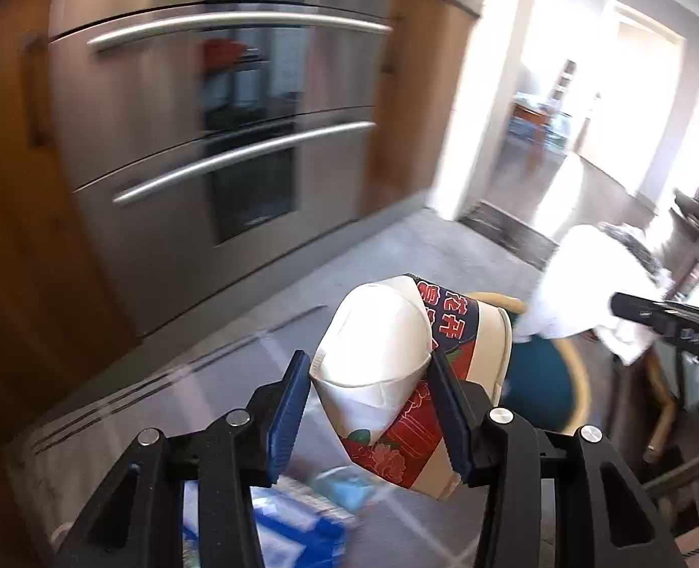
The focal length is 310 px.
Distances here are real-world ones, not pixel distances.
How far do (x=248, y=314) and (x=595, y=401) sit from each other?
3.000 ft

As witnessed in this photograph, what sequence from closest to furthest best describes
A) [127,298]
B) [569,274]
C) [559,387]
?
[569,274]
[559,387]
[127,298]

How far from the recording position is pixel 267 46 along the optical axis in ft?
1.18

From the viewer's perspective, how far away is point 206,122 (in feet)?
1.24

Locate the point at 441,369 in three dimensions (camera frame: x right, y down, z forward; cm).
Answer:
(3.1, 2.9, 9.8)

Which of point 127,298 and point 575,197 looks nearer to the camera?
point 127,298

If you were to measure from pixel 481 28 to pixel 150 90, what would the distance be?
0.92 metres

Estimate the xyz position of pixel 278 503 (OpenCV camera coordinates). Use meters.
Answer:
(-0.062, 0.181, 0.207)

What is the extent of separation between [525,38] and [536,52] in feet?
8.46

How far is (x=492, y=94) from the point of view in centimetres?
76.2

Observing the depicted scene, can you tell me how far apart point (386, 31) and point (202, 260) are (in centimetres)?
59.0

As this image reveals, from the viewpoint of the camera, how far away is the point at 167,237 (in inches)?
17.16

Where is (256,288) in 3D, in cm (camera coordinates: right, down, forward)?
(-21.1, 1.1, 68.7)

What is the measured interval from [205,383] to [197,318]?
296 millimetres

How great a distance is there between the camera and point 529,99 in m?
2.43

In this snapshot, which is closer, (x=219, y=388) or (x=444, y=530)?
(x=444, y=530)

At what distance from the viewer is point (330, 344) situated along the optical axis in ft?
0.38

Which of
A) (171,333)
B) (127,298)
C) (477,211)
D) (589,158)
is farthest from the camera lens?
(589,158)

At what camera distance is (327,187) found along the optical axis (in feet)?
2.19

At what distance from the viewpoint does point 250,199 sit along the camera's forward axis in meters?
0.53

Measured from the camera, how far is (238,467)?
5.7cm

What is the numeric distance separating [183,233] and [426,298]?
45.8 centimetres

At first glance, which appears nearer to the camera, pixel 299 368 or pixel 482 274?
pixel 299 368
